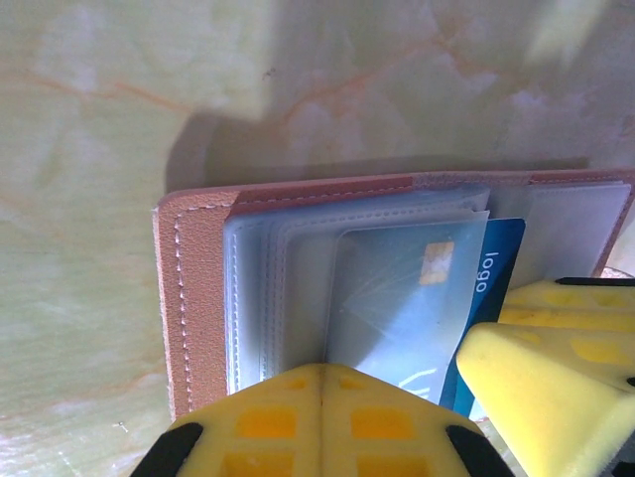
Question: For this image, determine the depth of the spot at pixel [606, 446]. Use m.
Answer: Around 0.077 m.

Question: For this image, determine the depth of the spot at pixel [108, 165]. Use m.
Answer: Around 0.064 m.

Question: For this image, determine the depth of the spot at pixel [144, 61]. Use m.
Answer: Around 0.061 m.

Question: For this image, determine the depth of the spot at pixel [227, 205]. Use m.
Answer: Around 0.072 m.

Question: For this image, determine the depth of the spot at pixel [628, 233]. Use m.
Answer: Around 0.175 m.

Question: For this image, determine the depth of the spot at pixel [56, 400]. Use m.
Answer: Around 0.077 m.

